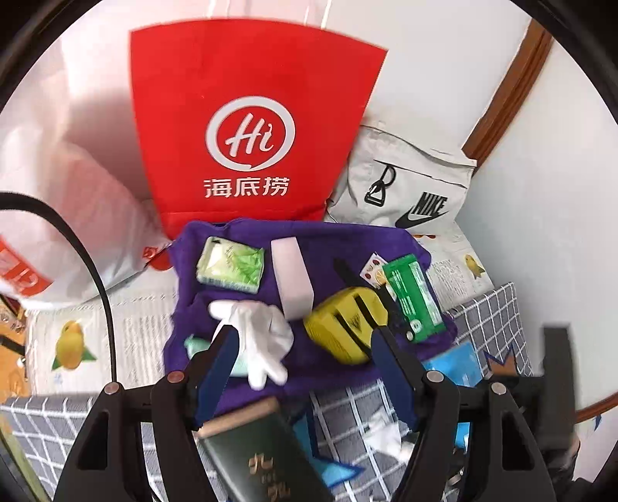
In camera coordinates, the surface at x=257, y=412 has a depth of 163 mm.
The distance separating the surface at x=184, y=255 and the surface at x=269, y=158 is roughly 145 mm.
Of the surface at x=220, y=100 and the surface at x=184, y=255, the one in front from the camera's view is the surface at x=220, y=100.
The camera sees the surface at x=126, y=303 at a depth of 230 mm.
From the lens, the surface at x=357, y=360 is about 240 mm away.
